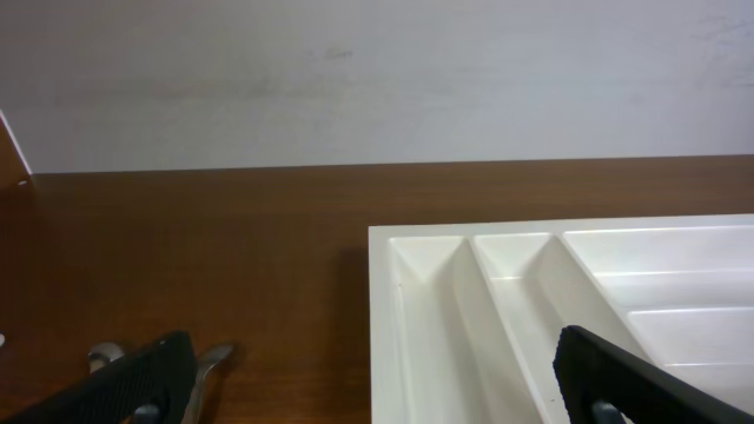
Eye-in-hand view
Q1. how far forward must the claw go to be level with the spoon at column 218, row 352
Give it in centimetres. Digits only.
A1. 14.7

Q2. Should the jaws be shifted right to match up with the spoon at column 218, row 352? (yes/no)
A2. No.

